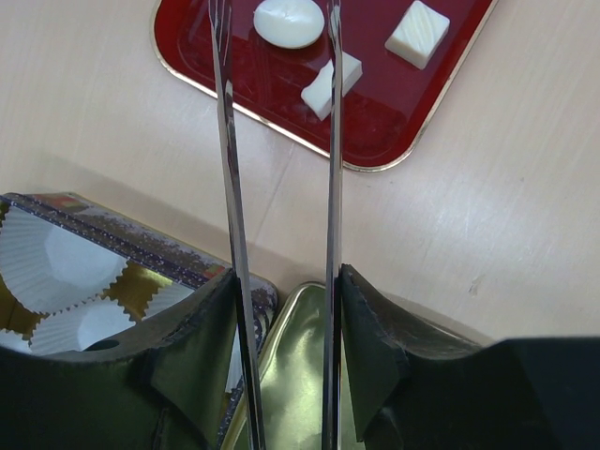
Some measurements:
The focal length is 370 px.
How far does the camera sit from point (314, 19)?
8.0 in

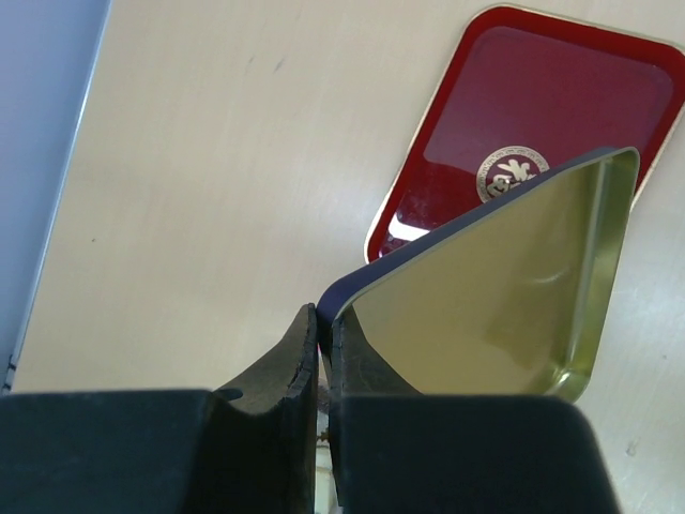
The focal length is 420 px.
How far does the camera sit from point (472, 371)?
8.1 in

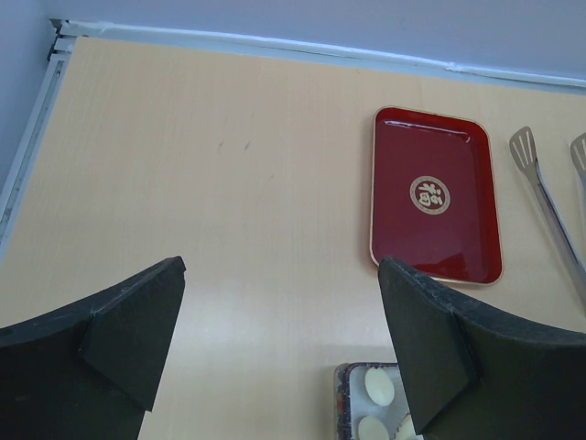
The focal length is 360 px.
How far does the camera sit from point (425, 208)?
18.2 in

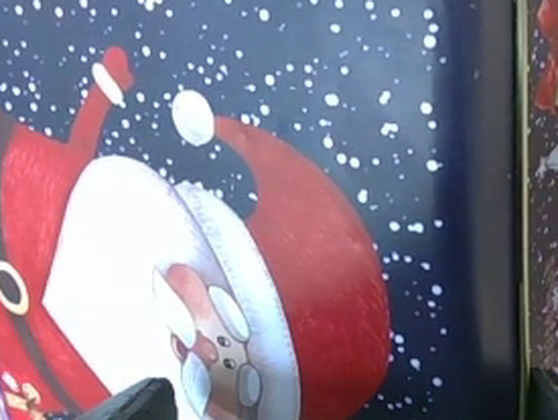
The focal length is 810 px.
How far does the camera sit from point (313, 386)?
5.1 in

